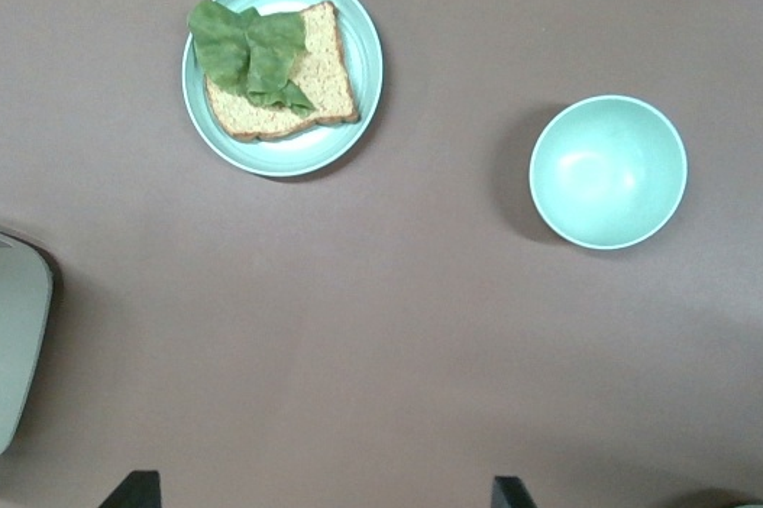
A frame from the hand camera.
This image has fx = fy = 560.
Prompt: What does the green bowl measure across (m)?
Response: 0.134m

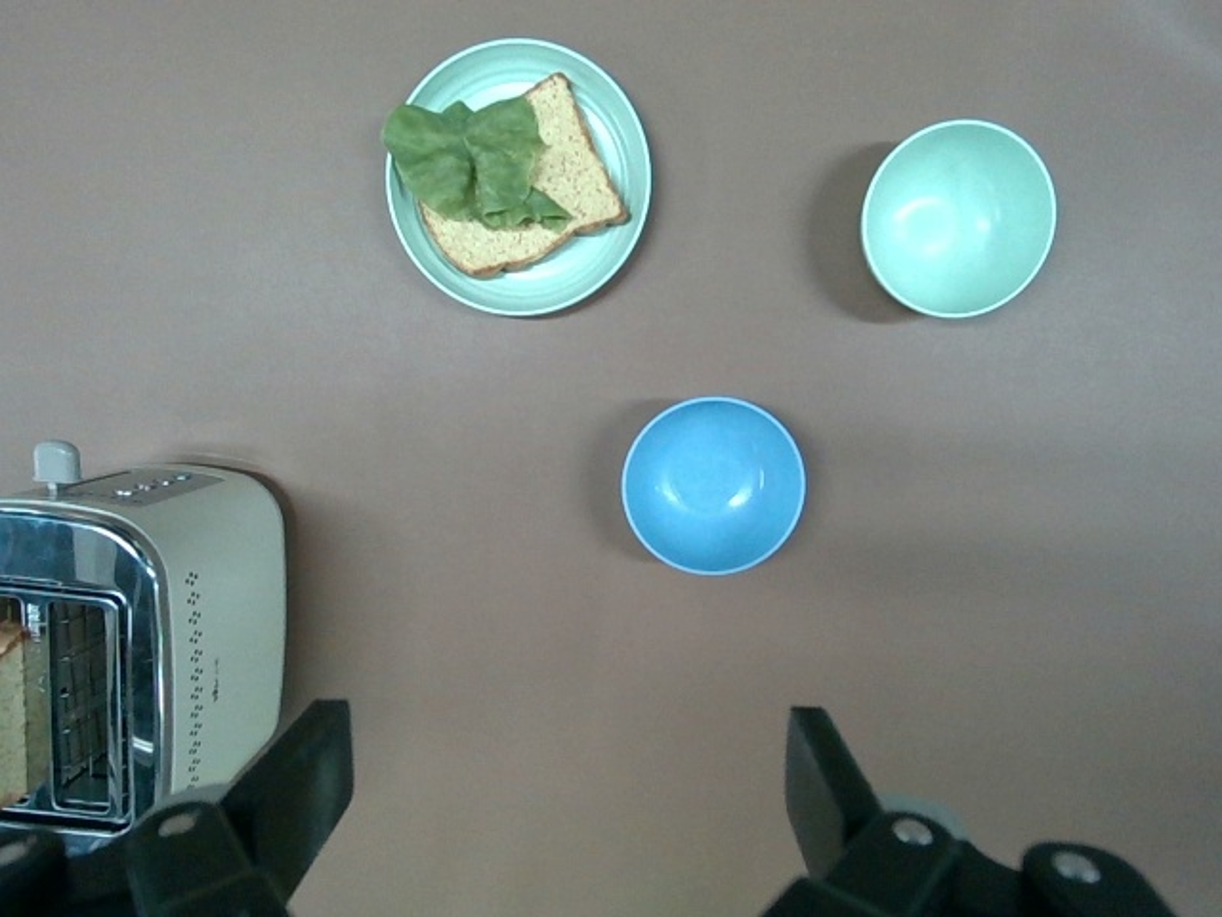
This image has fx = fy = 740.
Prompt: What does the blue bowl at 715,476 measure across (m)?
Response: 0.139m

